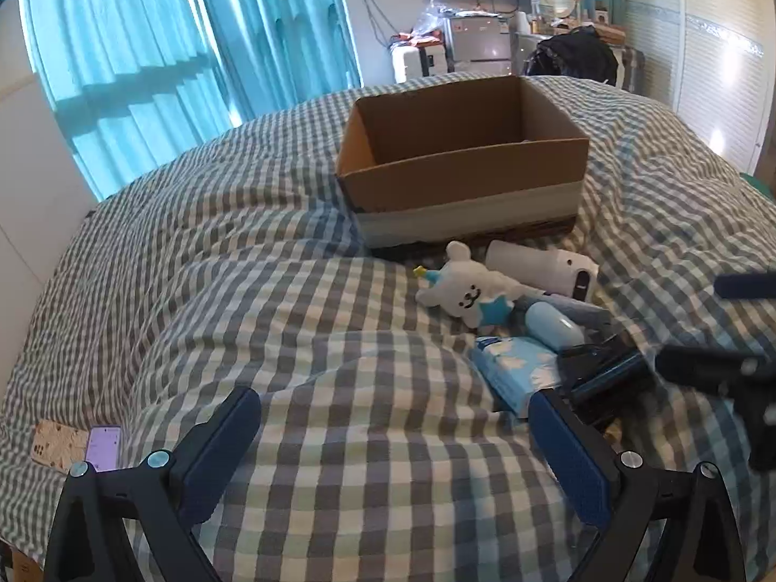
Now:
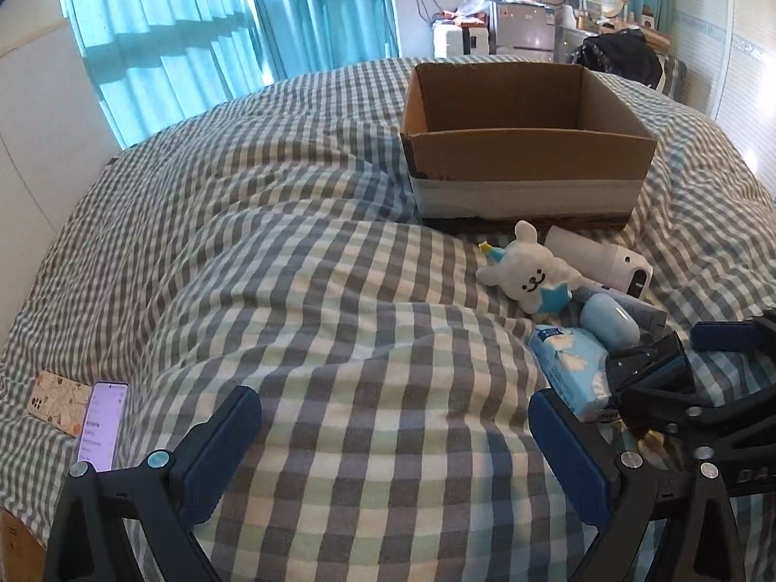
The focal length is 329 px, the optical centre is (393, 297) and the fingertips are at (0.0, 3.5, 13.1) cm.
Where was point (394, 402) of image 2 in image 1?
[322, 421]
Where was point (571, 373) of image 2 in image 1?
[511, 373]
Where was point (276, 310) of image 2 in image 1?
[229, 350]
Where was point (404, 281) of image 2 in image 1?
[342, 312]
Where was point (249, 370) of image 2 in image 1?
[206, 401]
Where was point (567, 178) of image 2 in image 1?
[500, 192]
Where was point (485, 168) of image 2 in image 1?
[416, 195]
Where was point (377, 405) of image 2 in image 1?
[307, 424]
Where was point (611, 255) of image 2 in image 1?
[553, 260]
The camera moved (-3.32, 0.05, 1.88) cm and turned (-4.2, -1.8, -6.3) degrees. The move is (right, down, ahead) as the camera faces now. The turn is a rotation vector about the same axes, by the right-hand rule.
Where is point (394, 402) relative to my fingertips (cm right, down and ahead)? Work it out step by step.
Match in image 1: (322, 421)
Lens distortion: too large to triangulate
Estimated depth ≈ 12.2 cm
Right of the camera ≈ 0.1 cm
Down from the camera ≈ 4.1 cm
Offset = (right, down, depth) − fingertips = (0.1, 4.1, 12.2) − (0.0, 3.5, 13.1) = (0.1, 0.6, -0.9) cm
Between the fingers? yes
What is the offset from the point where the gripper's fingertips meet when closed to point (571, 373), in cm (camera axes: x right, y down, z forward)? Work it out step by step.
Match in image 1: (511, 373)
Lens distortion: too large to triangulate
Estimated depth ≈ 15.9 cm
Right of the camera ≈ 9.9 cm
Down from the camera ≈ 4.2 cm
Offset = (right, down, depth) − fingertips = (9.9, 4.2, 15.9) − (0.0, 3.5, 13.1) = (9.9, 0.7, 2.8) cm
Between the fingers? no
